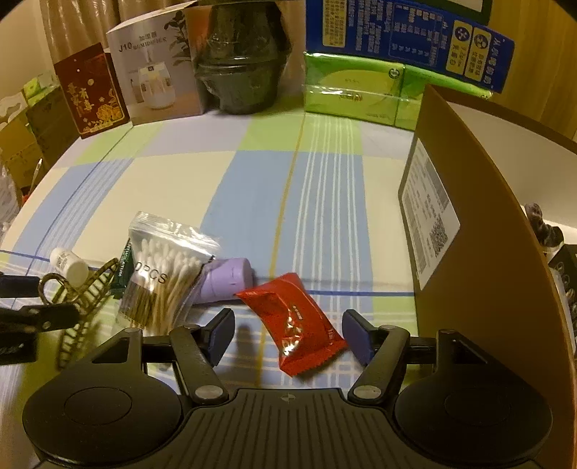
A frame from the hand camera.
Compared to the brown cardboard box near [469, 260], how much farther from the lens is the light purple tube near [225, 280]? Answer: 6.1 cm
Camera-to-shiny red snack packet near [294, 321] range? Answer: 14.1 cm
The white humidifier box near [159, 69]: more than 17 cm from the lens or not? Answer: yes
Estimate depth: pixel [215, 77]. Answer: 28.3 cm
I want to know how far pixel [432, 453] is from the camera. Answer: 3.5 cm
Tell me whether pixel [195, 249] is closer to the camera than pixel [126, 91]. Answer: yes
